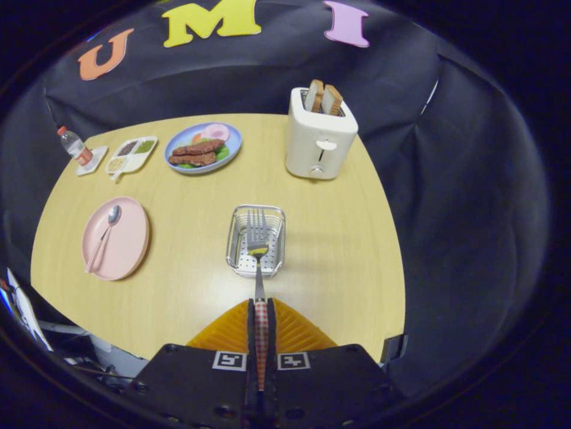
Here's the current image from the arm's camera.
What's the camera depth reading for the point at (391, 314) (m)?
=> 0.286 m
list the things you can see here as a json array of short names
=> ["toaster", "bread slices", "fork", "metal basket", "pink plate", "spoon", "blue plate with food", "white divided dish", "bottle with red cap", "table", "colorful letters", "gripper"]
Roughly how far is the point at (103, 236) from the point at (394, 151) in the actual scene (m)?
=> 1.164 m
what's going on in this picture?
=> a gripper is holding a fork over a small metal basket on a wooden table set with a toaster, plates of food and a bottle.
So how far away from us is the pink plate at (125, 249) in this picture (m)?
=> 0.289 m
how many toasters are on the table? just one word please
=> one
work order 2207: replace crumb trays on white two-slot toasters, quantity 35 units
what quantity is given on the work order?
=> the work order gives a quantity of 35 units.
